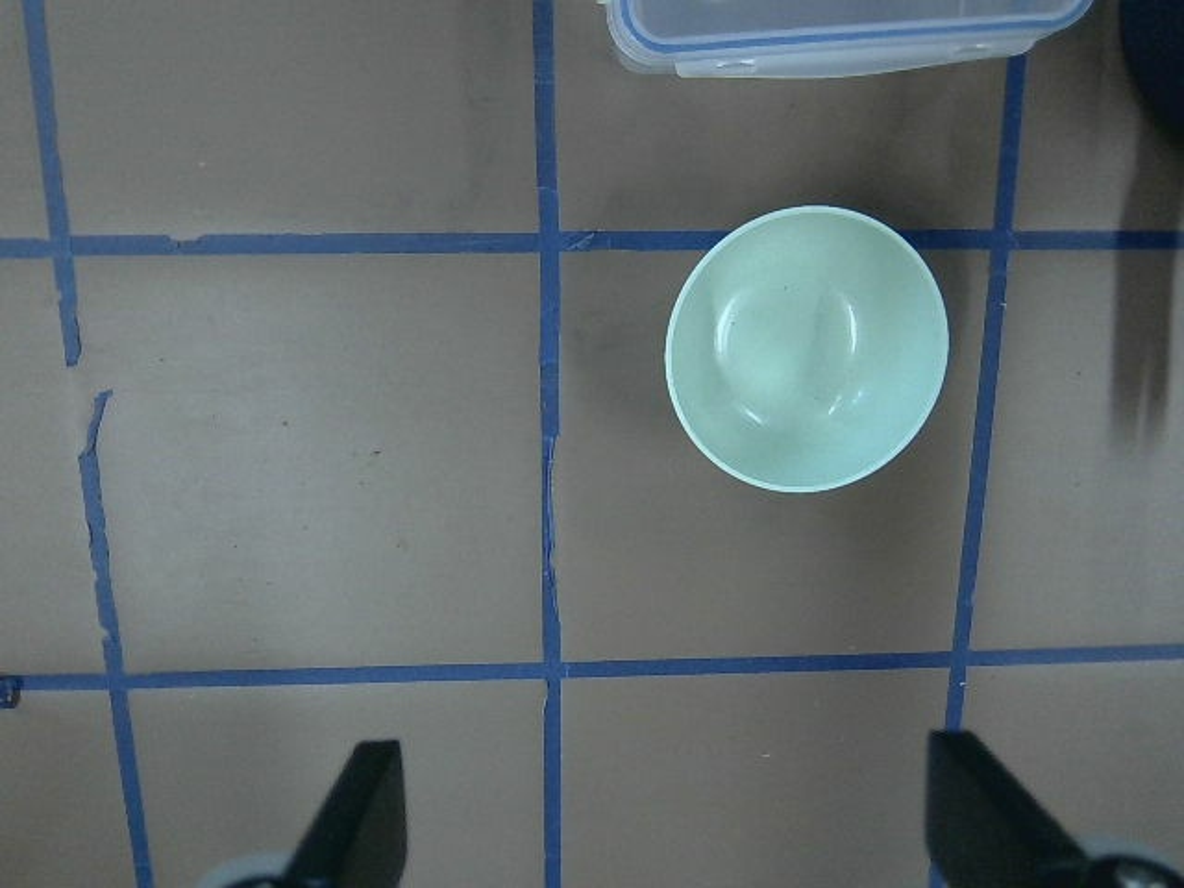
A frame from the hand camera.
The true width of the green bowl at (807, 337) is 13.4 cm.
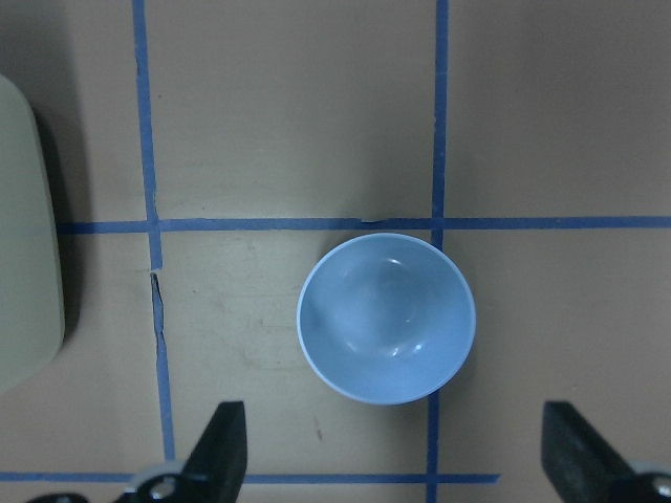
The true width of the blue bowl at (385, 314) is 13.8 cm.
